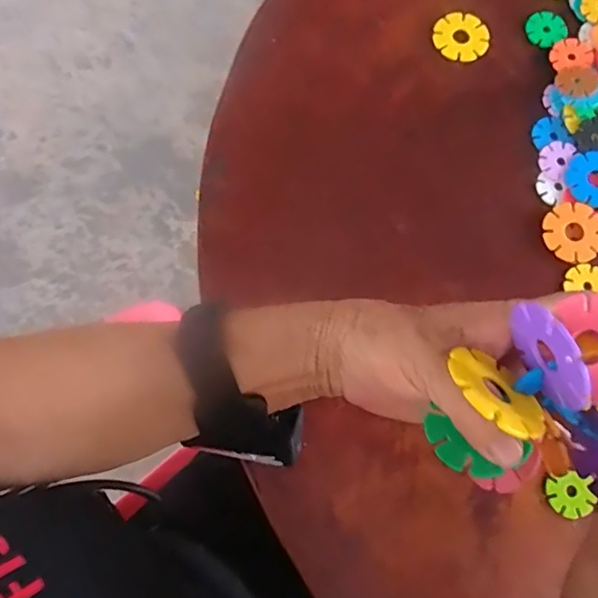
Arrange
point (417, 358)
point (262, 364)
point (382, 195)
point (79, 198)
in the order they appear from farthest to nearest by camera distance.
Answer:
point (79, 198) > point (382, 195) > point (262, 364) > point (417, 358)

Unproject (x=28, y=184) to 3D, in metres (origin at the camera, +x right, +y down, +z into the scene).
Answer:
(-0.475, -0.203, 0.976)

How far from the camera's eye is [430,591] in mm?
322

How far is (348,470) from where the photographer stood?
341 mm

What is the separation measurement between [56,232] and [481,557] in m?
0.864

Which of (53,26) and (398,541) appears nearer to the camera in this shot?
(398,541)

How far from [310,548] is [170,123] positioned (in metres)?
0.869

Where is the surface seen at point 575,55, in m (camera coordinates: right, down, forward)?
(0.215, -0.189, 0.406)

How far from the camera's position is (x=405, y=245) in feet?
1.259

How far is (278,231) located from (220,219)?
4.2cm

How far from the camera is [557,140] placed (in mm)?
391

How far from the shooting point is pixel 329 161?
0.387m

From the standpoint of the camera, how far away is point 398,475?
1.115ft

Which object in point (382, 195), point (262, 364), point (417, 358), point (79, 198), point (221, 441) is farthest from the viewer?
point (79, 198)

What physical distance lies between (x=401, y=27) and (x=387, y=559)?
38.6 centimetres

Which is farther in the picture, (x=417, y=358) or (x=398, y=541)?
(x=398, y=541)

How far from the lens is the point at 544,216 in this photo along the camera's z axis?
0.378 metres

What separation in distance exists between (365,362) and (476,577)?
0.610 feet

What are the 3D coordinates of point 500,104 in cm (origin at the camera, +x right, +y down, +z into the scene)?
(15.4, -14.8, 40.3)

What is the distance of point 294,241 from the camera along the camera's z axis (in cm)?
38.2

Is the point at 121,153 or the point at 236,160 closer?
the point at 236,160

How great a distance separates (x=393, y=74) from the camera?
1.333ft

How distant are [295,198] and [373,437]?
0.171 m
